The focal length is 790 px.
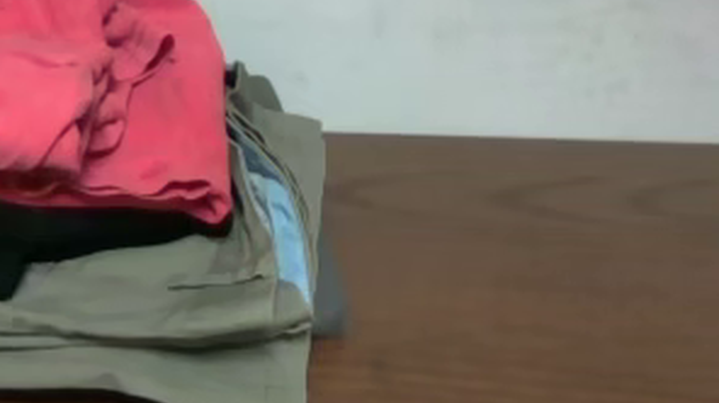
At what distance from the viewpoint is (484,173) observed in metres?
0.58

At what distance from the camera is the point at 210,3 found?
22.15 inches

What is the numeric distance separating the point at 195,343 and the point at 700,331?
268mm

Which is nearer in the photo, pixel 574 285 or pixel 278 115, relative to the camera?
pixel 574 285

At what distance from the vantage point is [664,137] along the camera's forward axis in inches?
25.78

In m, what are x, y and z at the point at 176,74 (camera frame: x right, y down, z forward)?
(-0.096, -0.066, 0.403)

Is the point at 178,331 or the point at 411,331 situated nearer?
the point at 178,331

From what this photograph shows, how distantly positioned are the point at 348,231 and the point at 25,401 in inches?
8.83

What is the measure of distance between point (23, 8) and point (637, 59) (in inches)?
17.30

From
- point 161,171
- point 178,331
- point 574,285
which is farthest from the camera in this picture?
point 574,285

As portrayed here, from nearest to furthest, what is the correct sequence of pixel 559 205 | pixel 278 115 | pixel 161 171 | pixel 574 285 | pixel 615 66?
pixel 161 171
pixel 574 285
pixel 278 115
pixel 559 205
pixel 615 66

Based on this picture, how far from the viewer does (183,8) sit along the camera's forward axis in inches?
18.05

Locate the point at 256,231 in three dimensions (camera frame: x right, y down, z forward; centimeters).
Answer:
(-4.9, 1.4, 36.8)

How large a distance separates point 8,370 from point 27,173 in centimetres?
8.3

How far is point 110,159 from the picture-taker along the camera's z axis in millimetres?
348

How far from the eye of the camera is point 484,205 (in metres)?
0.54

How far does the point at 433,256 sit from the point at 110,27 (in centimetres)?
22.3

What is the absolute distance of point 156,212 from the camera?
355 millimetres

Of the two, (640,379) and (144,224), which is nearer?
(144,224)

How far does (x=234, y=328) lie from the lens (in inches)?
12.76

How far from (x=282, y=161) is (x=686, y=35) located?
0.34m

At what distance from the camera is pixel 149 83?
0.39 metres

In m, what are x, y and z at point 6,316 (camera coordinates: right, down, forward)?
(-0.145, 0.047, 0.304)
